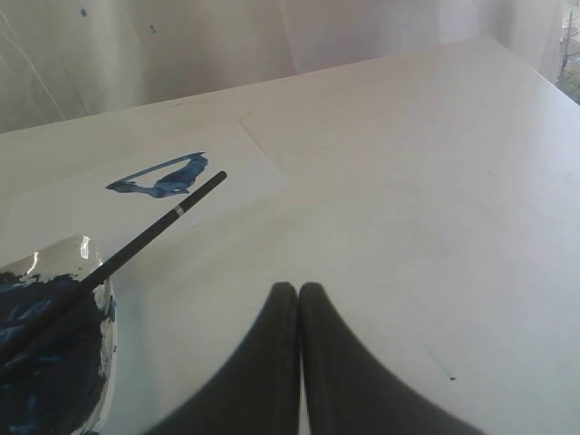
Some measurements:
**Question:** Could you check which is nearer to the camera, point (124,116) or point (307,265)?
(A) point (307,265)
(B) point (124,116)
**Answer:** (A)

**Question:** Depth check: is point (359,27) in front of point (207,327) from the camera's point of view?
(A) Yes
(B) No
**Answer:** (B)

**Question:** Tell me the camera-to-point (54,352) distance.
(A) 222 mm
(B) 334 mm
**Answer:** (B)

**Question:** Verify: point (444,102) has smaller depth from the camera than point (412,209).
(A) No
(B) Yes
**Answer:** (A)

